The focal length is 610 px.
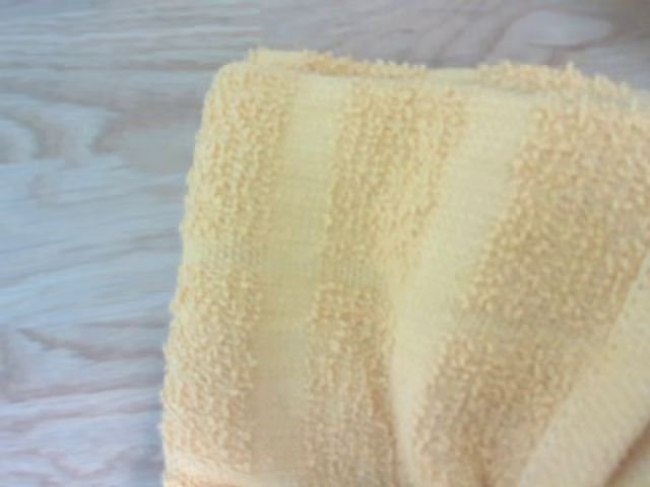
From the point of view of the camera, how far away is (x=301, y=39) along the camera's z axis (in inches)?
7.52

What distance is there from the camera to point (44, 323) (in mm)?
182

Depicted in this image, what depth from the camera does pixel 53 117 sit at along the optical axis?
194mm

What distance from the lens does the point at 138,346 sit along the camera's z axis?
17.7cm

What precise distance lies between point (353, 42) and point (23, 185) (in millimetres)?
111

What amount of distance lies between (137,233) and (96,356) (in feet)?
0.123

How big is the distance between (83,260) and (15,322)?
0.088ft

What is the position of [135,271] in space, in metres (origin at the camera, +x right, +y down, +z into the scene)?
(-0.059, 0.007, 0.182)

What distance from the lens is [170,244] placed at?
0.182m

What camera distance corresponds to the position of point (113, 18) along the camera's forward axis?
7.86 inches

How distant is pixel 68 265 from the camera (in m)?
0.184

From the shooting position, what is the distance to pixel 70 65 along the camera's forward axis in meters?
0.198

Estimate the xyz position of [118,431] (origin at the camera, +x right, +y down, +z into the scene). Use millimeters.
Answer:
(-61, 52, 173)
